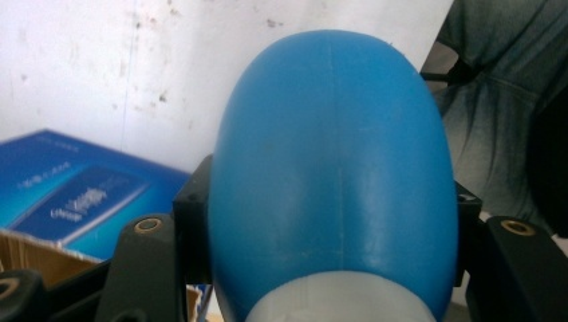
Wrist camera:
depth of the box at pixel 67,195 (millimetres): 253
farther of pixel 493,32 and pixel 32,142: pixel 493,32
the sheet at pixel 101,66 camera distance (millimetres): 312
